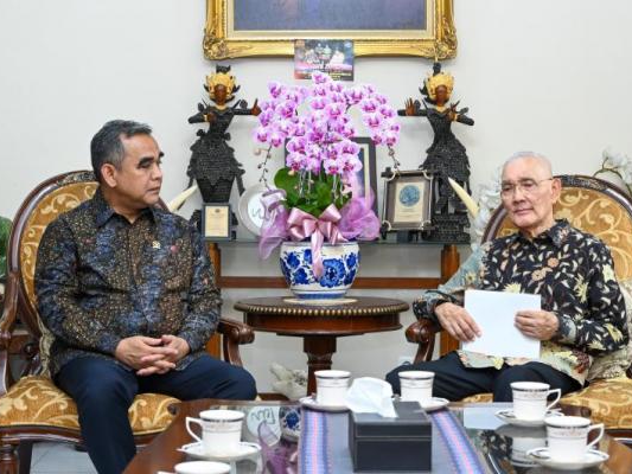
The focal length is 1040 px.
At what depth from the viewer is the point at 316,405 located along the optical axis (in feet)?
8.02

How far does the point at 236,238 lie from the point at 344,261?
1159 millimetres

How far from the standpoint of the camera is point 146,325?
10.4ft

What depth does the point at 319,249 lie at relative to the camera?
3.68 metres

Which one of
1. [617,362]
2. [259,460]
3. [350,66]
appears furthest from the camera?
[350,66]

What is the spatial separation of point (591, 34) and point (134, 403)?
9.77ft

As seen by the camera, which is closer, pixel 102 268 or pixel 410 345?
pixel 102 268

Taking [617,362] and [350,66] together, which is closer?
[617,362]

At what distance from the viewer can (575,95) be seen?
4.86 m

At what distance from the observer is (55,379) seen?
10.3 feet

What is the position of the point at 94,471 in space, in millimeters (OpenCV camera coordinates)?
(-861, 910, 4061)

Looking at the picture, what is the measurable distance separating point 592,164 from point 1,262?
2679 mm

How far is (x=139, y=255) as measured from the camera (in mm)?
3257

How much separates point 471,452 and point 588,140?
3054 mm

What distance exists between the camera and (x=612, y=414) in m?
2.89

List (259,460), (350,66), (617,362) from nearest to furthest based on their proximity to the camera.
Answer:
(259,460) → (617,362) → (350,66)

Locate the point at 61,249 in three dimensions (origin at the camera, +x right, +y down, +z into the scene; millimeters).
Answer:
(-777, 38, 3188)

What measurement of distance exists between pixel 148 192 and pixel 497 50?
2.24m

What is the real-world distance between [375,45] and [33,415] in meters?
2.59

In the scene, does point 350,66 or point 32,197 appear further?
point 350,66

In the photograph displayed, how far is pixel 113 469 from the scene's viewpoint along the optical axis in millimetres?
2796

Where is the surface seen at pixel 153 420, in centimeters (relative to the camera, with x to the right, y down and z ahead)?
(-45, 51, 290)

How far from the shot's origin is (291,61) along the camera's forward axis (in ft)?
16.0
